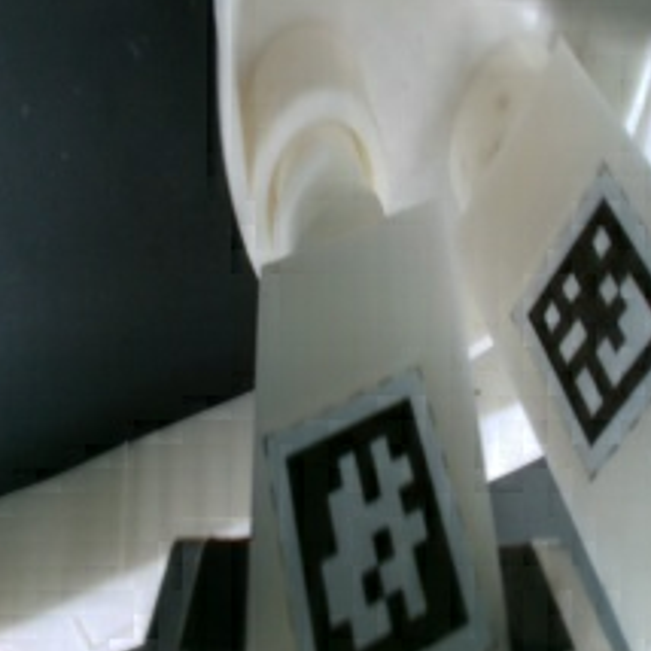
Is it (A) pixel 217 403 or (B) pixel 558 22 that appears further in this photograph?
(A) pixel 217 403

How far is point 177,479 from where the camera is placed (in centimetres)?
15.7

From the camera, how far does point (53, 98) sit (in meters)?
0.119

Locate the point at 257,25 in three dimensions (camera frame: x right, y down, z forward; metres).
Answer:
(-0.015, -0.037, 0.104)

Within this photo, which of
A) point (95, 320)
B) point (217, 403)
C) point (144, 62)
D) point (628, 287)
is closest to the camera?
point (628, 287)

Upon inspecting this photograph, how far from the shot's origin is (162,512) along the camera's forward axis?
0.499 feet

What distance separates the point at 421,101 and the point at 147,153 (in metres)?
0.076

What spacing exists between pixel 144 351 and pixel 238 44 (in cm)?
7.3

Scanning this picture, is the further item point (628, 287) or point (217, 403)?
point (217, 403)

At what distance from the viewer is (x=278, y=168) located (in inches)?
3.95

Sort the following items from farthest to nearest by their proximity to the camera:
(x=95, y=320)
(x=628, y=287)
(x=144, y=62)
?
(x=95, y=320), (x=144, y=62), (x=628, y=287)

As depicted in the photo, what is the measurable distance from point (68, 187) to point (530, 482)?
20.7cm

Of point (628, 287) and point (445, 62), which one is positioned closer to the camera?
point (628, 287)

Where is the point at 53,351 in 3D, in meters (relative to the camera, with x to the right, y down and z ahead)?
(-0.082, 0.004, 0.146)

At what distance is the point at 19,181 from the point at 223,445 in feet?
0.235

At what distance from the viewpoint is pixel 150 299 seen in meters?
0.147

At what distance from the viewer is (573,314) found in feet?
0.353

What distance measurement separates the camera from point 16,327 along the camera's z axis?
0.461ft

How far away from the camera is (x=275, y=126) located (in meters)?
0.100

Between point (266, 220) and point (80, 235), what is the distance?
6.3cm

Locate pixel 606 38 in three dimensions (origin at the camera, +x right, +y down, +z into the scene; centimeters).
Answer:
(7.8, -4.5, 13.1)

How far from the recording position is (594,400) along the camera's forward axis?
10.2 centimetres

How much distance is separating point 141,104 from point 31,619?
9.1 centimetres
